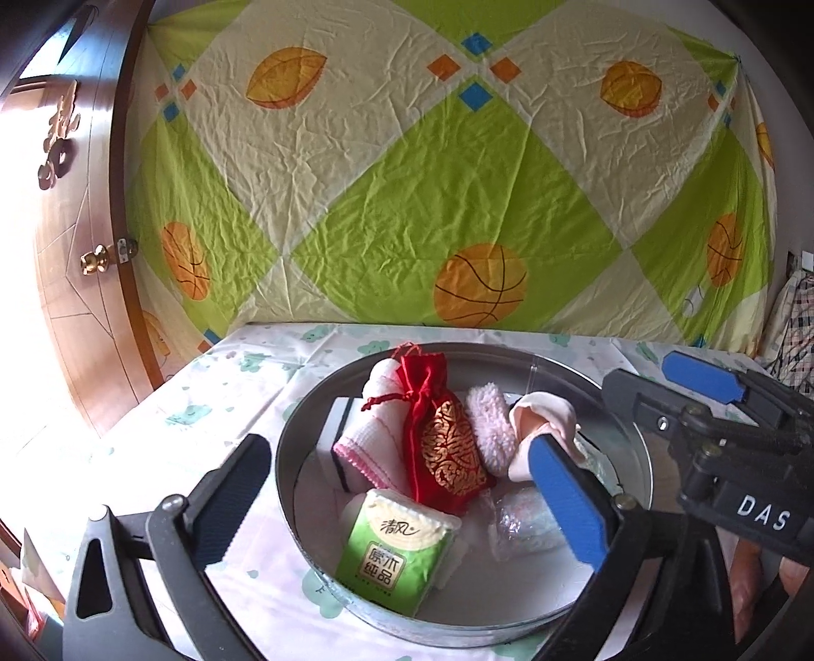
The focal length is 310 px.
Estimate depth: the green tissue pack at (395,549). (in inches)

~5.1 in.

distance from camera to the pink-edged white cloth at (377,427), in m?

~0.189 m.

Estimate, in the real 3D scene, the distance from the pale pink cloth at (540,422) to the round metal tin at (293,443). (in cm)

~16.8 cm.

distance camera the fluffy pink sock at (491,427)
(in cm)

~19.7 cm.

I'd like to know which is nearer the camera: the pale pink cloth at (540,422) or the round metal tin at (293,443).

The pale pink cloth.

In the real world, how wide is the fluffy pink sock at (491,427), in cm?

~2.7 cm.

